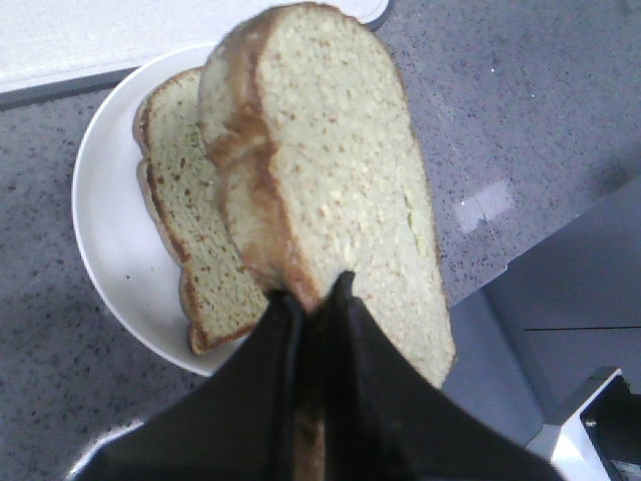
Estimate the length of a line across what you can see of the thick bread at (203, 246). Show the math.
Actual size ≈ 12.6 cm
Edge pixels: (158, 87), (230, 338)
Size in the image = √((230 - 158)² + (338 - 87)²) = 261 px
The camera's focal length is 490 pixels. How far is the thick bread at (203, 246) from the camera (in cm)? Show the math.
Distance from the camera = focal length × actual size / size in the image = 490 × 12.6 / 261 = 23.7 cm
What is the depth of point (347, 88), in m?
0.15
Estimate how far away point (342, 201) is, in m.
0.13
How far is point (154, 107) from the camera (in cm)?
23.5
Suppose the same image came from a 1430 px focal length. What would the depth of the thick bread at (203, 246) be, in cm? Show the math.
Distance from the camera = focal length × actual size / size in the image = 1430 × 12.6 / 261 = 69.0 cm
